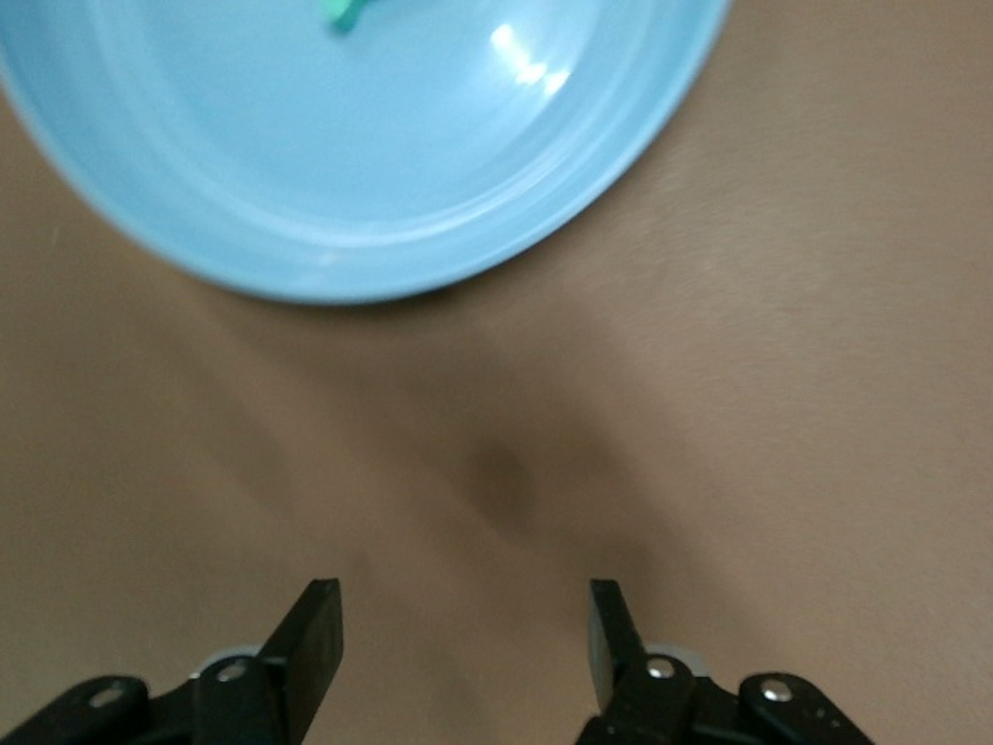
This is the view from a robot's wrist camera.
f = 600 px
### Aligning with the blue plate seen at (301, 159). Lateral correction? Vertical correction, in cm? A rough figure will do. Answer in a sentence.
Relative to where the gripper currently aims, the blue plate seen at (301, 159) lies 5 centimetres left and 12 centimetres up.

